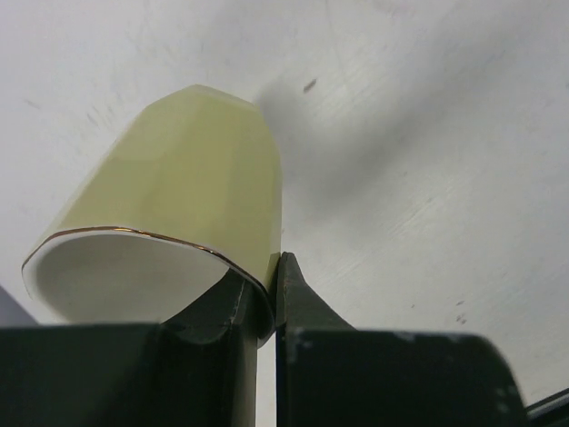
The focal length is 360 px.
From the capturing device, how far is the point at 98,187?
109 mm

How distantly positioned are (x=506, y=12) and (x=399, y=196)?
5.91 inches

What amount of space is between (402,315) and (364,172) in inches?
5.34

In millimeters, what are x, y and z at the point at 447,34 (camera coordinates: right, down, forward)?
(121, -132, 264)

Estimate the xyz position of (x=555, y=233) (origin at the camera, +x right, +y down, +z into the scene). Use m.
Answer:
(0.217, 0.016, 0.284)

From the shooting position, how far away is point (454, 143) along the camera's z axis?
28.1cm

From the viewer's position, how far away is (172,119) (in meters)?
0.132

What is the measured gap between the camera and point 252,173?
0.130m

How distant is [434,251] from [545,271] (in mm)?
90

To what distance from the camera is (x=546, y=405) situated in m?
0.321

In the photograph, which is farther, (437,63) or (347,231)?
(347,231)

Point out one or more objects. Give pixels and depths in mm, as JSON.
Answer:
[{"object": "pale yellow-green mug", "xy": [193, 178], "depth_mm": 114}]

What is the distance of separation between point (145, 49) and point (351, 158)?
0.198 metres

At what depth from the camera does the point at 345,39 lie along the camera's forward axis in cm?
27.6

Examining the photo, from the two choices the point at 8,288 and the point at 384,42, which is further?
the point at 8,288

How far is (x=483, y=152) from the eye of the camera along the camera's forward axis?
0.915 ft

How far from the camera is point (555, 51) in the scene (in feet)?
0.837

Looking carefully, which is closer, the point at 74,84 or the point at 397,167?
the point at 397,167
